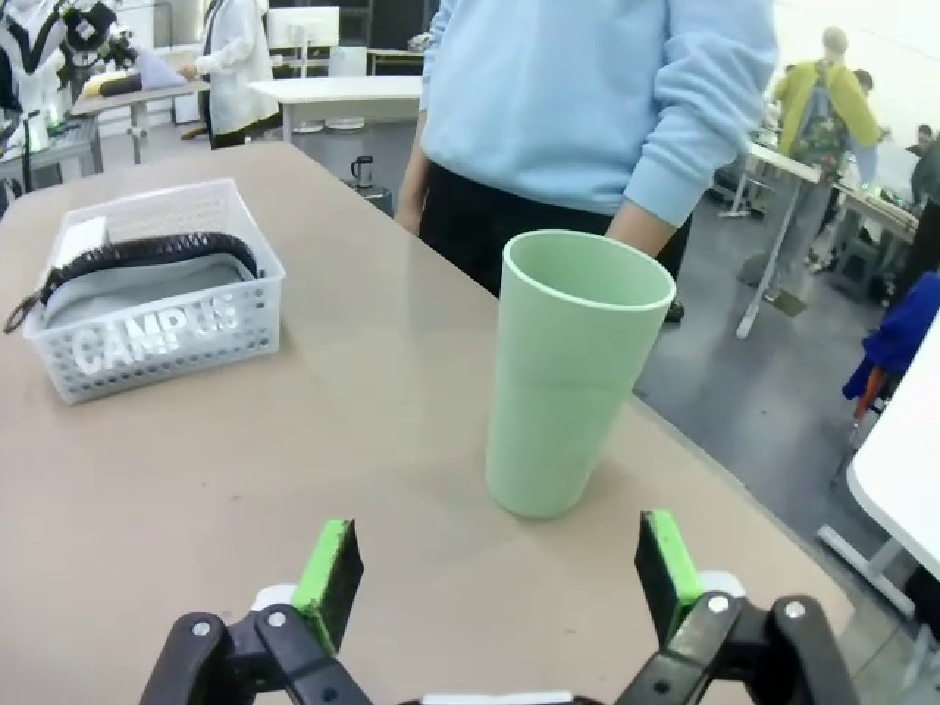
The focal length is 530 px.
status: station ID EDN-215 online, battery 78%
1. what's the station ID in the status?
EDN-215
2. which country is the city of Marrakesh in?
Morocco
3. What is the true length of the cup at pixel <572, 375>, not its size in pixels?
165 millimeters.
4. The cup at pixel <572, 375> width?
74 millimeters.
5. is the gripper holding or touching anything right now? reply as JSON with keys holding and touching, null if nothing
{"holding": null, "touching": null}
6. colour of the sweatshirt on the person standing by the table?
light blue
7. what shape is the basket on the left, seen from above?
roughly rectangular
